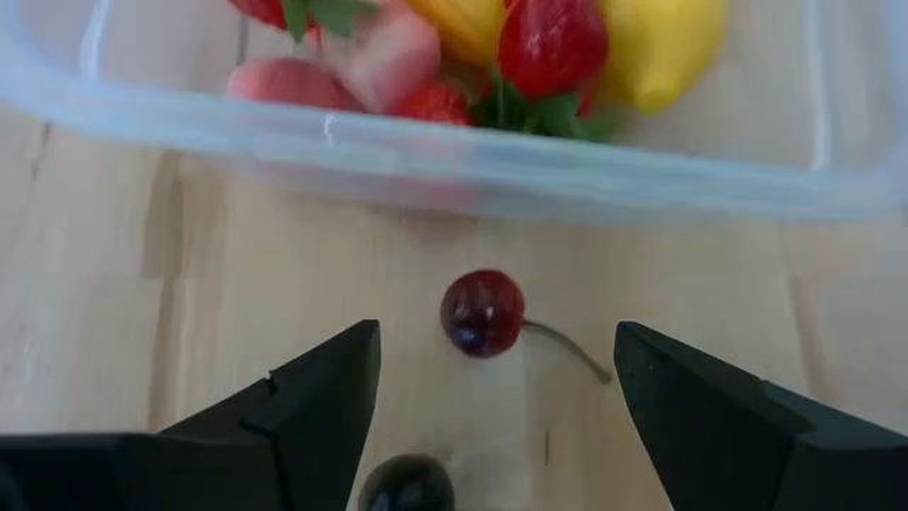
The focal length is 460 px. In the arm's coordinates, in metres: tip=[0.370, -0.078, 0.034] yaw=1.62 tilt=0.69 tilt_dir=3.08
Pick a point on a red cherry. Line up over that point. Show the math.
Red cherry: at (483, 312)
Spot straight below the gripper: (493, 347)
Offset right in the image ≈ -0.004 m
Offset up in the image ≈ 0.008 m
Image right, in the arm's axes = (cos(yaw), sin(yaw)) = (cos(1.62), sin(1.62)) = (-0.049, 0.999)
Image up, in the arm's axes = (-sin(yaw), cos(yaw)) = (-0.999, -0.049)
Move = offset right × image right + offset up × image up = -0.004 × (-0.049, 0.999) + 0.008 × (-0.999, -0.049) = (-0.008, -0.004) m
New position = tip + move = (0.370, -0.078) + (-0.008, -0.004) = (0.362, -0.082) m
Distance to move = √((-0.008)² + (-0.004)²) = 0.009 m
Lined up before moving (within 0.02 m)? 0.009 < 0.02, so yes
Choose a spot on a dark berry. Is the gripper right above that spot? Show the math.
Dark berry: at (407, 484)
Spot straight below the gripper: (493, 347)
Offset right in the image ≈ -0.021 m
Offset up in the image ≈ -0.033 m
Image right, in the arm's axes = (cos(yaw), sin(yaw)) = (cos(1.62), sin(1.62)) = (-0.049, 0.999)
Image up, in the arm's axes = (-sin(yaw), cos(yaw)) = (-0.999, -0.049)
Move = offset right × image right + offset up × image up = -0.021 × (-0.049, 0.999) + (-0.033) × (-0.999, -0.049) = (0.034, -0.019) m
New position = tip + move = (0.370, -0.078) + (0.034, -0.019) = (0.404, -0.097) m
Distance to move = √(0.034² + (-0.019)²) = 0.039 m
Lined up (within 0.02 m)? 0.039 ≥ 0.02, so no
